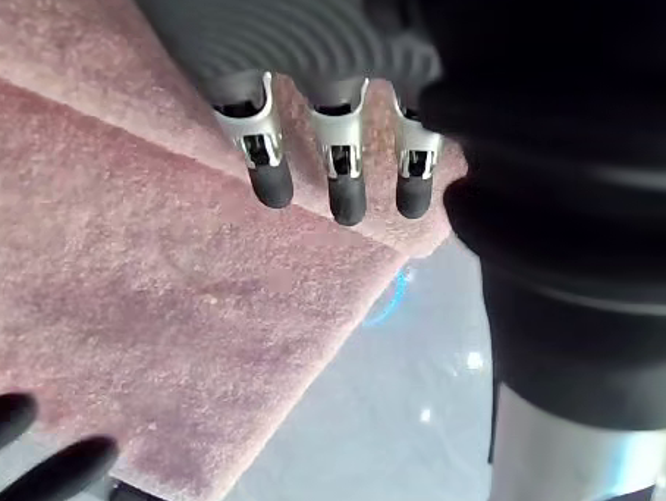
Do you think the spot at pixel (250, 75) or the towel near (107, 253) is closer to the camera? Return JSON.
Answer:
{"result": "spot at pixel (250, 75)"}
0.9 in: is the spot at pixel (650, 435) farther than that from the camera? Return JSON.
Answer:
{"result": true}
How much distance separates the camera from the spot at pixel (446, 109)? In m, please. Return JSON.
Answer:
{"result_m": 0.061}
